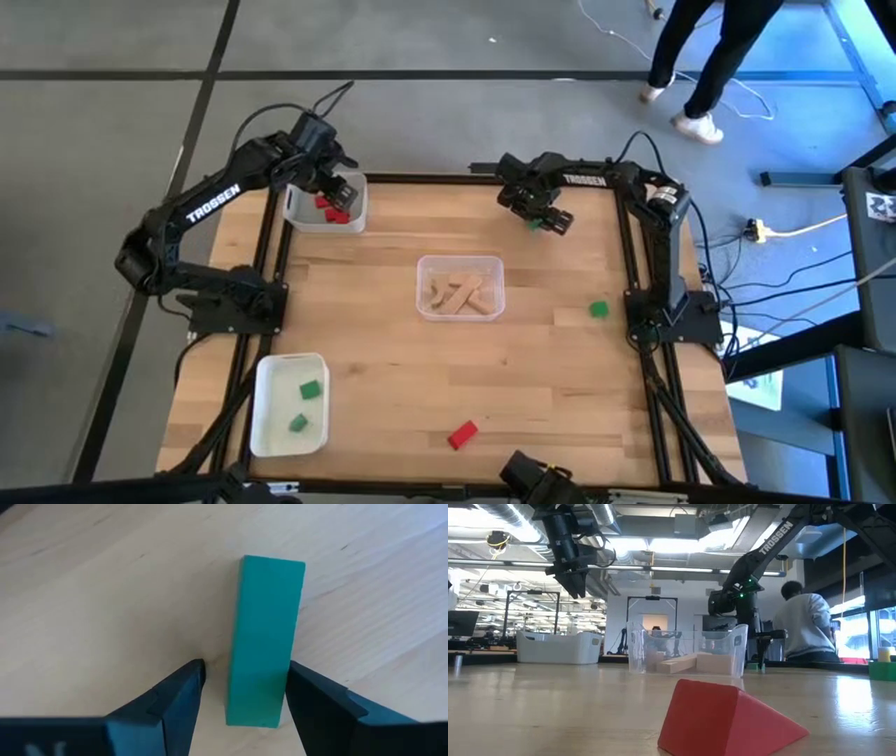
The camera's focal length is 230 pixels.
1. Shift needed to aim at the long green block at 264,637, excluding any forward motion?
right by 0.006 metres, up by 0.021 metres
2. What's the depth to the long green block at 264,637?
roughly 0.089 metres
